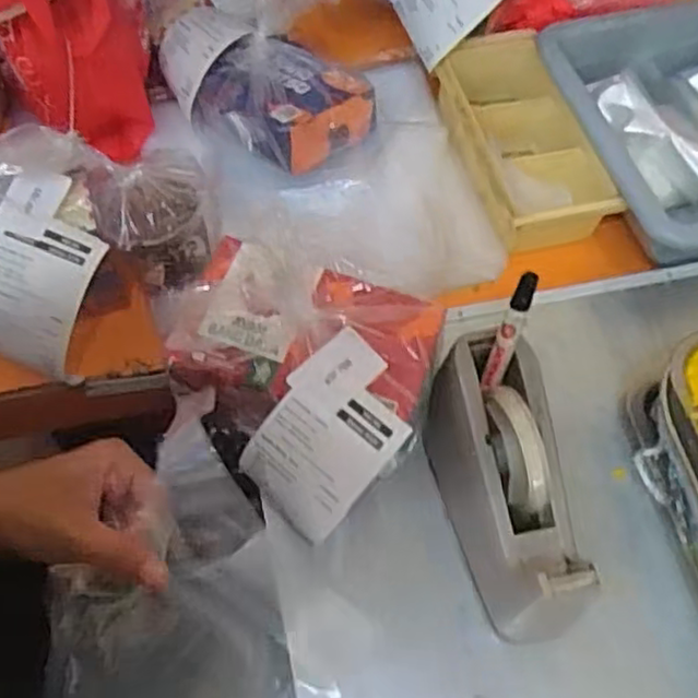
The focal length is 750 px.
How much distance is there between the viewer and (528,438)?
510mm

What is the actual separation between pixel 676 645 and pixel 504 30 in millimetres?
574

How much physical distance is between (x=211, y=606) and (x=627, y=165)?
20.45 inches

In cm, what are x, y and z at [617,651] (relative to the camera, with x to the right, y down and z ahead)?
(20.0, 22.5, 56.6)

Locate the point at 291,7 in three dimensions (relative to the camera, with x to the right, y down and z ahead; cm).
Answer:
(-5.8, -34.5, 74.9)

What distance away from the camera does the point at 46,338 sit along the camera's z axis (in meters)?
0.564

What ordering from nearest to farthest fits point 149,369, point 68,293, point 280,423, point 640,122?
1. point 280,423
2. point 68,293
3. point 149,369
4. point 640,122

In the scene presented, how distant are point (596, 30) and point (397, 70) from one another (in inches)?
8.21

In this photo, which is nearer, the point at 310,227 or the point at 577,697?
the point at 577,697

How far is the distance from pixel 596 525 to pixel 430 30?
47.1 cm

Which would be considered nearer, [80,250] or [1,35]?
[80,250]

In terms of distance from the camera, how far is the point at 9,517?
37.2cm

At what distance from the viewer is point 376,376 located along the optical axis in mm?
506

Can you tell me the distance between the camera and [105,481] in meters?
0.382

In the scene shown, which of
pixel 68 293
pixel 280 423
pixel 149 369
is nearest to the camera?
pixel 280 423

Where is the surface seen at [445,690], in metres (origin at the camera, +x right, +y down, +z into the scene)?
(0.065, 0.233, 0.517)

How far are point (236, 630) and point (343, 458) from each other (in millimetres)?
123

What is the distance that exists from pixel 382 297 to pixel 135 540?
0.242 meters

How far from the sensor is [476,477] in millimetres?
532

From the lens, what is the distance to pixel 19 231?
555 mm

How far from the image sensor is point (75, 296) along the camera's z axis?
21.67 inches

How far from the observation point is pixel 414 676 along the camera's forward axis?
1.712ft
